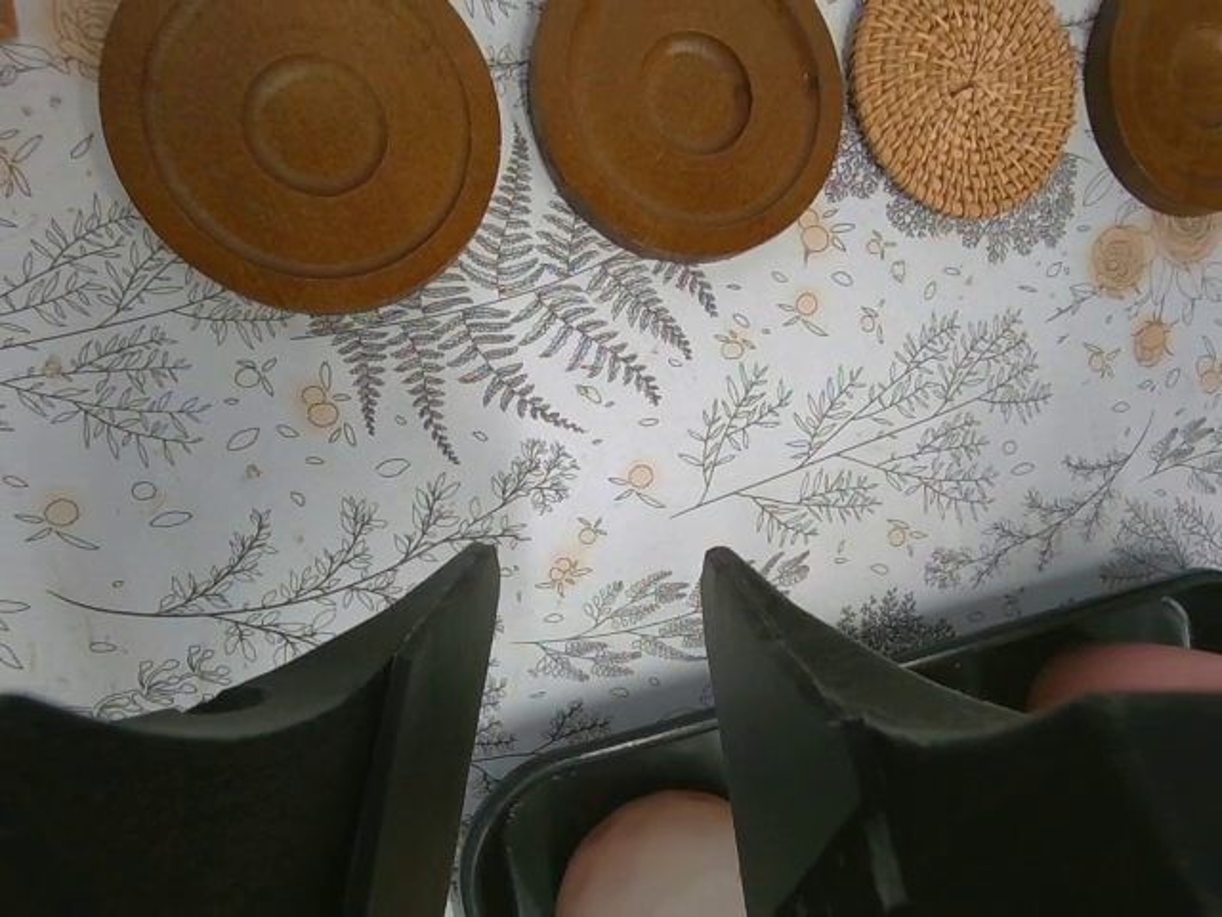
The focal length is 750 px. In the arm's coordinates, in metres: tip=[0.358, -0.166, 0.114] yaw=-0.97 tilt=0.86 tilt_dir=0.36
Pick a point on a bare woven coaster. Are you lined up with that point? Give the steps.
Bare woven coaster: at (961, 81)
Spot straight below the gripper: (518, 510)
Error right in the image ≈ 0.164 m
Error up in the image ≈ 0.158 m
Image right, in the arm's axes = (cos(yaw), sin(yaw)) = (cos(-0.97), sin(-0.97)) = (0.565, -0.825)
Image up, in the arm's axes = (-sin(yaw), cos(yaw)) = (0.825, 0.565)
Move = error right × image right + error up × image up = 0.164 × (0.565, -0.825) + 0.158 × (0.825, 0.565) = (0.223, -0.046) m
Target = tip + move = (0.358, -0.166) + (0.223, -0.046) = (0.581, -0.212) m
Length of the move = √(0.223² + (-0.046)²) = 0.228 m
Lined up (within 0.02 m)? 0.228 ≥ 0.02, so no
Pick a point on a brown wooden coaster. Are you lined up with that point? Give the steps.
Brown wooden coaster: at (1156, 48)
Spot straight below the gripper: (518, 510)
Error right in the image ≈ 0.253 m
Error up in the image ≈ 0.180 m
Image right, in the arm's axes = (cos(yaw), sin(yaw)) = (cos(-0.97), sin(-0.97)) = (0.565, -0.825)
Image up, in the arm's axes = (-sin(yaw), cos(yaw)) = (0.825, 0.565)
Move = error right × image right + error up × image up = 0.253 × (0.565, -0.825) + 0.180 × (0.825, 0.565) = (0.291, -0.107) m
Target = tip + move = (0.358, -0.166) + (0.291, -0.107) = (0.649, -0.273) m
Length of the move = √(0.291² + (-0.107)²) = 0.310 m
Lined up (within 0.02 m)? 0.310 ≥ 0.02, so no
